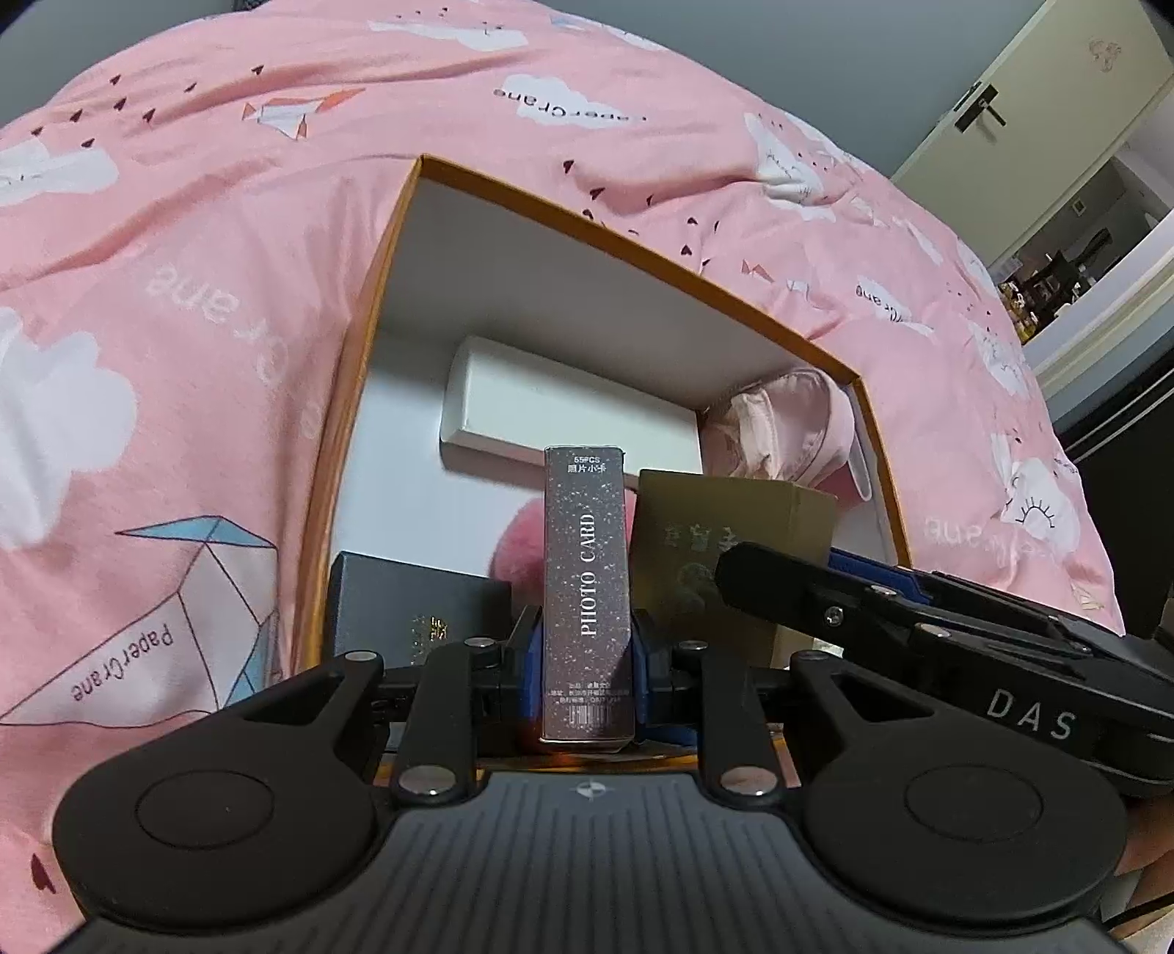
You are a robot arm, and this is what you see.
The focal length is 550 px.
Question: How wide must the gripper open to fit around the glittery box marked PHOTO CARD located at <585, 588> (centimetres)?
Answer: 2.2 cm

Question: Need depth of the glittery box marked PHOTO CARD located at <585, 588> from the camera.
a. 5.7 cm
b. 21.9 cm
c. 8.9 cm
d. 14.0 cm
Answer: d.

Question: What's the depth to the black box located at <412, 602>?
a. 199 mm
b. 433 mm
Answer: a.

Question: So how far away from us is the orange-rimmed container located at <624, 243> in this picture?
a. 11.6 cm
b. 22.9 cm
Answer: b.

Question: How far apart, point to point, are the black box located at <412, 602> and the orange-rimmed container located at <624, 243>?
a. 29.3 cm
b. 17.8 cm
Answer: b.

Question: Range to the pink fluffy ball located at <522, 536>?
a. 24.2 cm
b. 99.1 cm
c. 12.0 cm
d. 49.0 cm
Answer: a.

